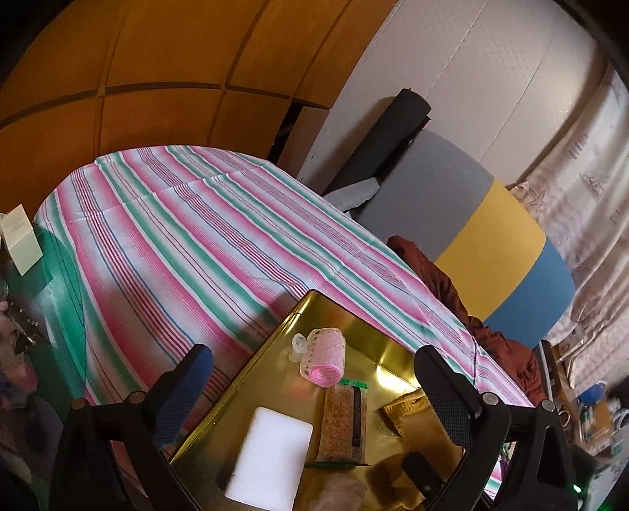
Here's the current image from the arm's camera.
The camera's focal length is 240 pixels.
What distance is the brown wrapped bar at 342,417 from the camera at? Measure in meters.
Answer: Close to 0.216 metres.
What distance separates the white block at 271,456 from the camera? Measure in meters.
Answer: About 0.160 metres.
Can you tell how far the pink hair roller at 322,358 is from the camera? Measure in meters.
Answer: It's about 0.236 metres away.
